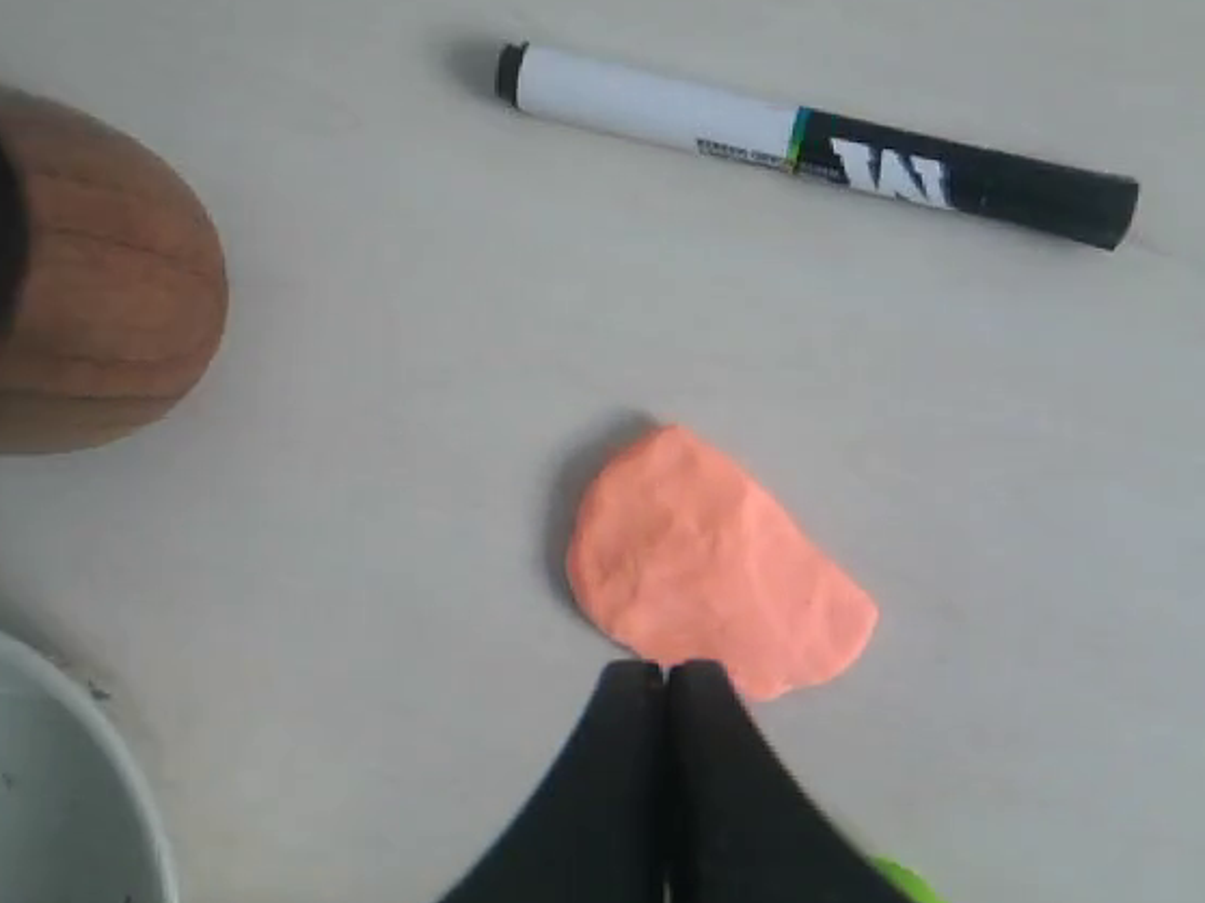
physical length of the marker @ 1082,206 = 0.146 m
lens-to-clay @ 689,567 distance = 0.239 m
